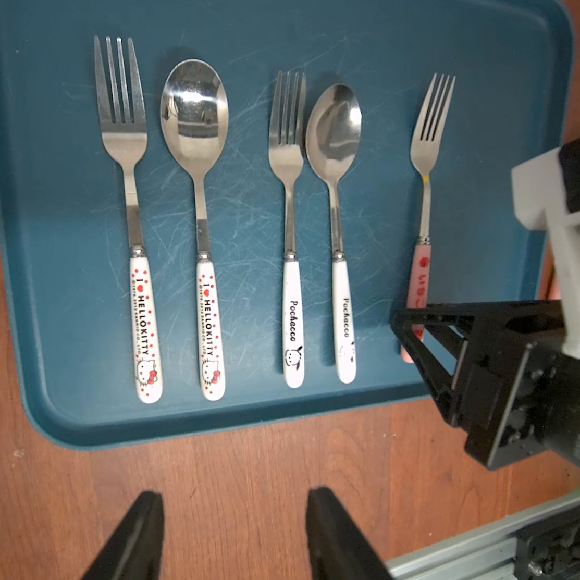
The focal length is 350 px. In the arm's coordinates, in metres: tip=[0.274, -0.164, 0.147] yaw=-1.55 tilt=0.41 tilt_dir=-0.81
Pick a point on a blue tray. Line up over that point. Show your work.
Blue tray: pixel (372, 35)
Going straight down, the gripper lands at: (177, 339)
Gap right in the image ≈ 0.127 m
Gap up in the image ≈ 0.173 m
Image right, in the arm's axes = (cos(yaw), sin(yaw)) = (cos(-1.55), sin(-1.55)) = (0.021, -1.000)
Image up, in the arm's axes = (-sin(yaw), cos(yaw)) = (1.000, 0.021)
Move = gap right × image right + gap up × image up = 0.127 × (0.021, -1.000) + 0.173 × (1.000, 0.021) = (0.176, -0.123) m
New position = tip + move = (0.274, -0.164) + (0.176, -0.123) = (0.450, -0.287) m
Distance to move = √(0.176² + (-0.123)²) = 0.215 m
Already lined up (within 0.02 m)? 0.215 ≥ 0.02, so no
